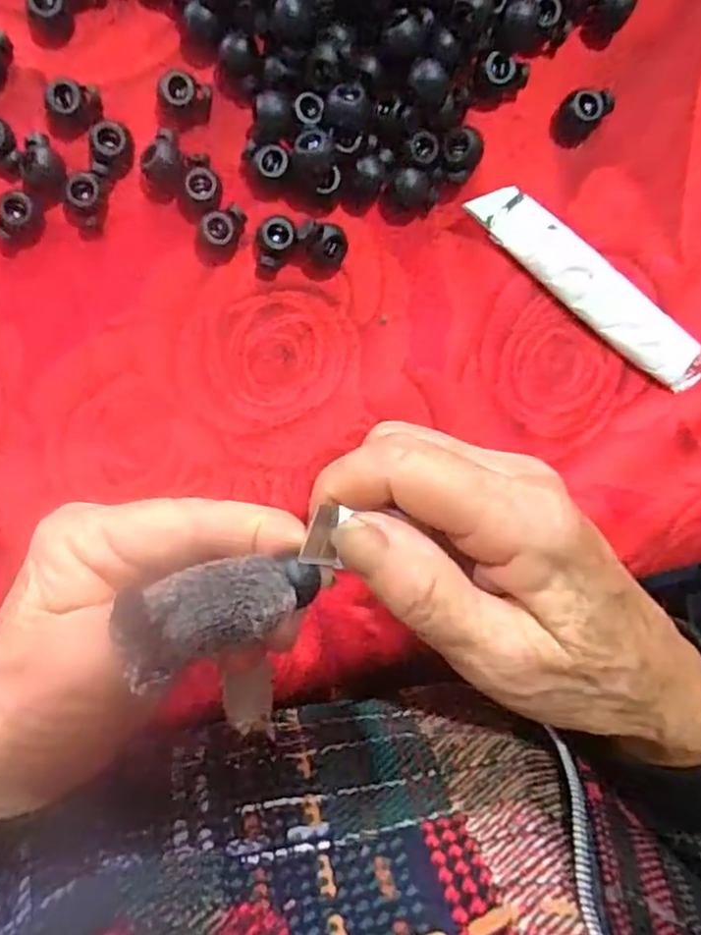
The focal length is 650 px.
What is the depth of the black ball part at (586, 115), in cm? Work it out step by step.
Endpoints: (607, 90), (556, 143)
Actual span ≈ 2.7 cm
Span in pixels = √((607 − 556)² + (143 − 90)²) = 74 px
Depth = focal length × actual span / span in pixels = 650 × 2.7 / 74 = 23.7 cm
